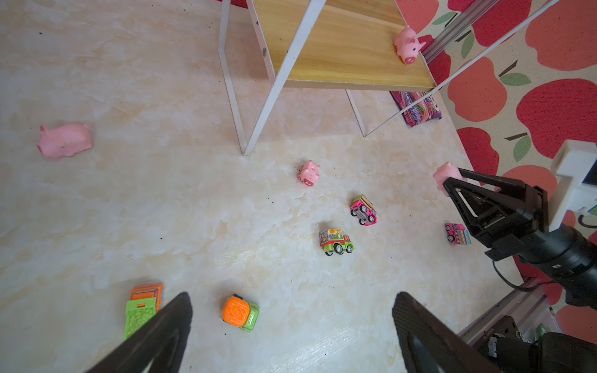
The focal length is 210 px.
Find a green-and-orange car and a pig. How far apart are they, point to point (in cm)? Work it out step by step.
Green-and-orange car: pixel (334, 241), depth ~ 33.3 cm
Pig: pixel (407, 43), depth ~ 30.4 cm
Difference across the image ~ 29.6 cm
Depth difference = 33.3 - 30.4 = 2.9 cm
Distance = sqrt(difference across the image**2 + depth difference**2) = sqrt(29.6**2 + 2.9**2) = 29.7 cm
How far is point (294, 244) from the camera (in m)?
0.334
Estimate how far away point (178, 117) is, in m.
0.323
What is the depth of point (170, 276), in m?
0.258
